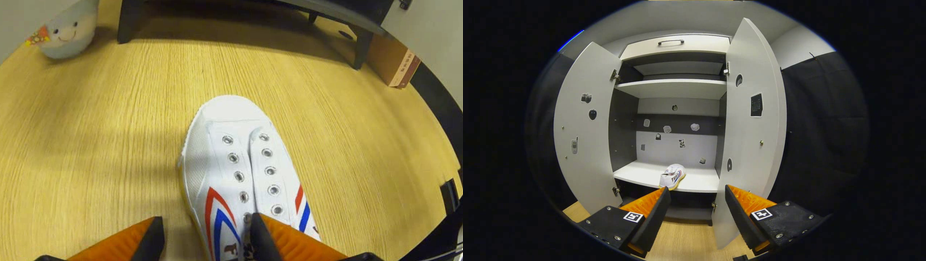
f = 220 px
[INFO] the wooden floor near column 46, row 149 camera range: 16.3 centimeters
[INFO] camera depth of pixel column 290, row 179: 18.0 centimeters
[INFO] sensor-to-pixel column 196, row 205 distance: 15.2 centimeters
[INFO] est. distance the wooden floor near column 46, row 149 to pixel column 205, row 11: 43.7 centimeters
